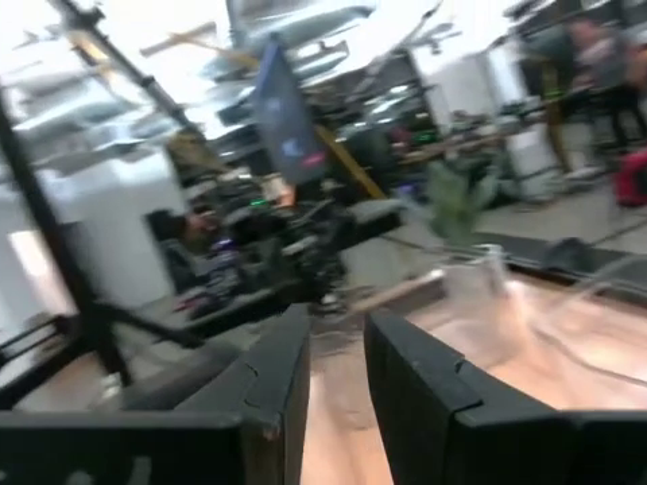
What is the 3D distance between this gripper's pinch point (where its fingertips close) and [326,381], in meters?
0.58

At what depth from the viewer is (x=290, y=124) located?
50.65 inches

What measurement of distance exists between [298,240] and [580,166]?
471.7cm

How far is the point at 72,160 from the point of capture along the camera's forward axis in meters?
4.83

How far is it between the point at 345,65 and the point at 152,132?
2.34 metres

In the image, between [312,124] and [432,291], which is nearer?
[432,291]

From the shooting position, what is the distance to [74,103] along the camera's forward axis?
429.3 centimetres

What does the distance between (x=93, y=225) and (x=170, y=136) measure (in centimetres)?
135.5

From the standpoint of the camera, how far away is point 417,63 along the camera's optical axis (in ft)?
16.47

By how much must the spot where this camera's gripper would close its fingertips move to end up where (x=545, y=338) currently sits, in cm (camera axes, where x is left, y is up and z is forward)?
(-27.3, -10.2, 45.1)

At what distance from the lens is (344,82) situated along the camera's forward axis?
5.10m

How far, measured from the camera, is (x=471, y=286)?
0.72 m

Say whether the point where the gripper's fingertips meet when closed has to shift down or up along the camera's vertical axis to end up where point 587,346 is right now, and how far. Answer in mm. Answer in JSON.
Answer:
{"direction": "down", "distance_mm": 101}

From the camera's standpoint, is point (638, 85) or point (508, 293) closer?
point (508, 293)

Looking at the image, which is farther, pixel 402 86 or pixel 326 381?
pixel 402 86

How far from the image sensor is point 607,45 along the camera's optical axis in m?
4.33

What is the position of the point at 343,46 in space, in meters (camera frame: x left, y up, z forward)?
(-0.217, 2.222, 4.961)

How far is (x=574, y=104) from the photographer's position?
447.2 centimetres

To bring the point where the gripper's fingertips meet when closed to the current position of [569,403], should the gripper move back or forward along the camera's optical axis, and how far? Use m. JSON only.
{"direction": "forward", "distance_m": 0.323}

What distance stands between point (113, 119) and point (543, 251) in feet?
17.07

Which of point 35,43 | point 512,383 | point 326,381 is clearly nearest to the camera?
point 512,383

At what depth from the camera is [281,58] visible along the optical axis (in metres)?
1.12

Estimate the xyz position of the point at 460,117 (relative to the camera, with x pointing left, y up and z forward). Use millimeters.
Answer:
(-1546, 1415, 5040)

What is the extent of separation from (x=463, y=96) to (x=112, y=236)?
4.31 metres

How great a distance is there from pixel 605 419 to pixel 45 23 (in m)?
4.37

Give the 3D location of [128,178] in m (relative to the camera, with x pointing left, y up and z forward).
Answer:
(2.255, 0.741, 4.929)

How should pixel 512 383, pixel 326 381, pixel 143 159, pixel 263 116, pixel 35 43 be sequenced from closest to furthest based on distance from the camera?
1. pixel 512 383
2. pixel 326 381
3. pixel 263 116
4. pixel 35 43
5. pixel 143 159
